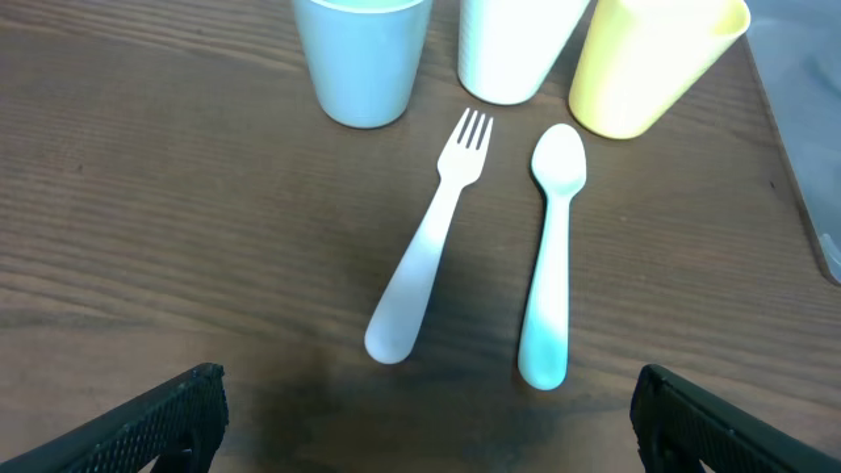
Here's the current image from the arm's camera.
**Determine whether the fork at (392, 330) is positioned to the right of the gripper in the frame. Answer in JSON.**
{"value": false}

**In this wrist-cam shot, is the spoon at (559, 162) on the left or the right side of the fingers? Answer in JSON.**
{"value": "right"}

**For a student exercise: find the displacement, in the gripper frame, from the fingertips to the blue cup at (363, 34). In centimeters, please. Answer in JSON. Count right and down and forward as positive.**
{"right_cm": -2.7, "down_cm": -7.0, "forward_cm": 14.7}

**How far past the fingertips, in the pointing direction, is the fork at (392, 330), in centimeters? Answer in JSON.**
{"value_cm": 8.5}

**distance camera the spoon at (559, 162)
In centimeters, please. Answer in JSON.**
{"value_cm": 25.3}

